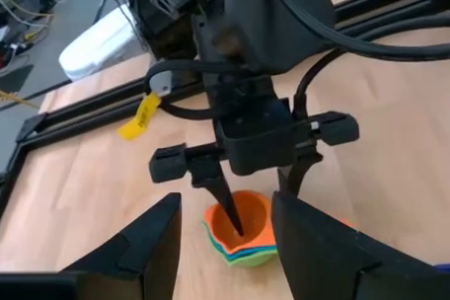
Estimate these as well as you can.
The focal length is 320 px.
### from the fingertips, is the orange cup @ (253, 204) under 0.12m away
No

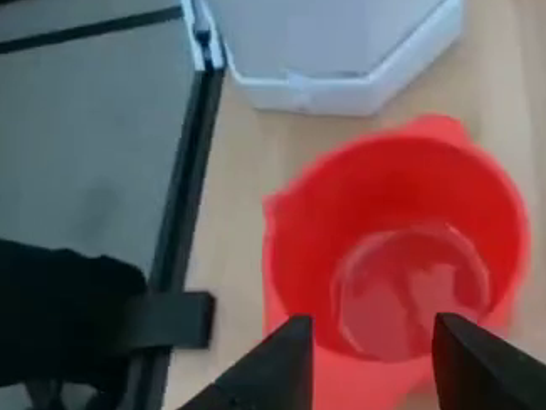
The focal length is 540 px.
### from the fingertips, is the red cup @ (395, 236) under 0.06m away
No

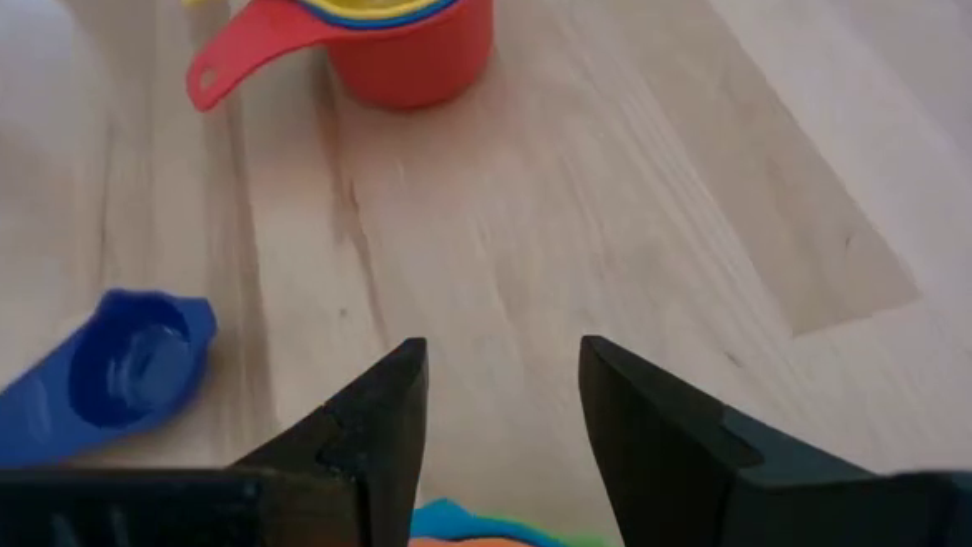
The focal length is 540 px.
### from the fingertips, is the orange cup @ (407, 65) under 0.3m away
Yes

